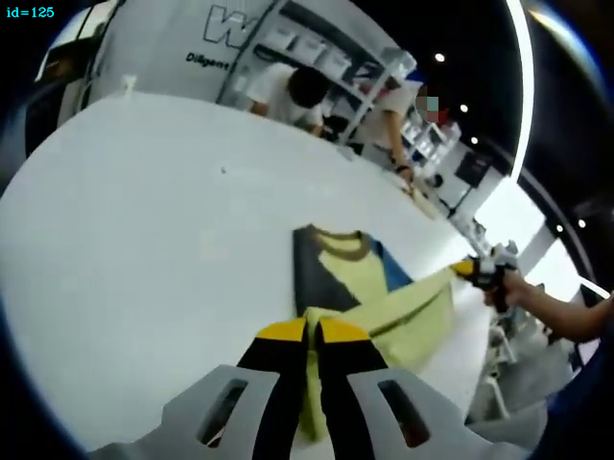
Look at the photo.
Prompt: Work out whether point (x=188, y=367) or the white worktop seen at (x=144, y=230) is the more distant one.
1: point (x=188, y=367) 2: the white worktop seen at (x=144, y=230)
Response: 2: the white worktop seen at (x=144, y=230)

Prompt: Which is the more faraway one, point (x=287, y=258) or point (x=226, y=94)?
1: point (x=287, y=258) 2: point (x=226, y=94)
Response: 2: point (x=226, y=94)

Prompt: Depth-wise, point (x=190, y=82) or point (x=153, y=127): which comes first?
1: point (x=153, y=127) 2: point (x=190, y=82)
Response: 1: point (x=153, y=127)

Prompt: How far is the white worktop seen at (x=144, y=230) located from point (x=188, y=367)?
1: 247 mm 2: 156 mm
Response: 2: 156 mm

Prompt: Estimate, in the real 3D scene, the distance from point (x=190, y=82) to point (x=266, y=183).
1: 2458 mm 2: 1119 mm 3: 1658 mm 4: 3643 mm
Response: 1: 2458 mm

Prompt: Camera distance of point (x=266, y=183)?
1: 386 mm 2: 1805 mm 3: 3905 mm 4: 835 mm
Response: 1: 386 mm

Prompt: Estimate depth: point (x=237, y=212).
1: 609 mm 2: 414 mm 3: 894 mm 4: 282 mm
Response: 4: 282 mm

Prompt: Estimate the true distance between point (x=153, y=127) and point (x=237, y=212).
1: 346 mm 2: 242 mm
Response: 1: 346 mm

